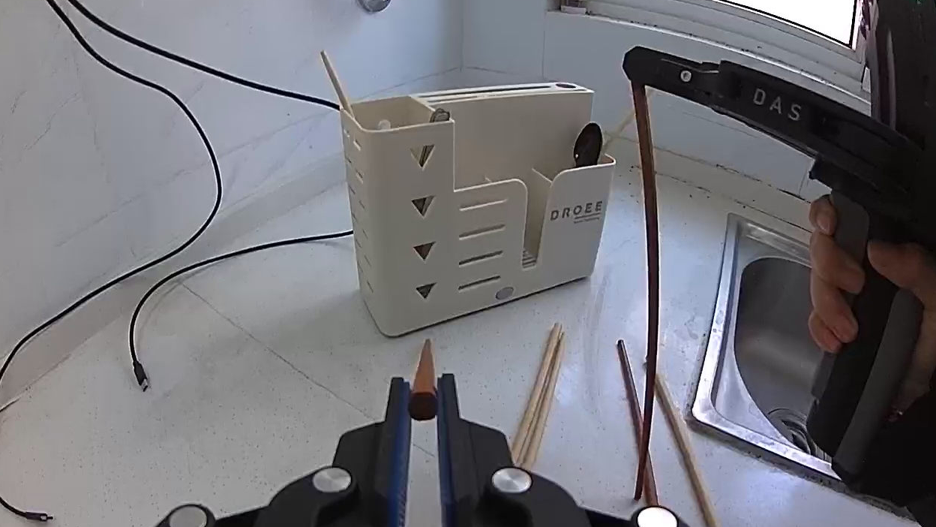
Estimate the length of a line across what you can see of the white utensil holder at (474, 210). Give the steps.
Actual size ≈ 17.7 cm
Edges: (470, 89), (496, 304)
Size in the image = √((496 − 470)² + (304 − 89)²) = 217 px
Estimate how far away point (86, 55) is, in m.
0.281
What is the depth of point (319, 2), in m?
0.463
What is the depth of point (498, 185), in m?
0.322
